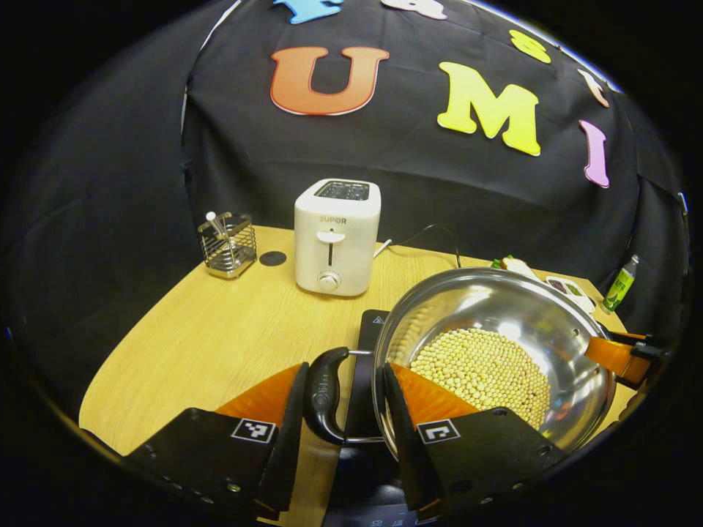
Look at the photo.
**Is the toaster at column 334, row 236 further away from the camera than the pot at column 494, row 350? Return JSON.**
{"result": true}

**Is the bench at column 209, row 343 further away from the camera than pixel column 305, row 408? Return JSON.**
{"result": true}

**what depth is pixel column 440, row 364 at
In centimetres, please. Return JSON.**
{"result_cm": 18.1}

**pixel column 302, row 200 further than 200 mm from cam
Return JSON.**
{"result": true}

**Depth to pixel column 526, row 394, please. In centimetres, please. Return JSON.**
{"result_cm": 14.3}

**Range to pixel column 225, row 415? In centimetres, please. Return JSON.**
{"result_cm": 6.3}

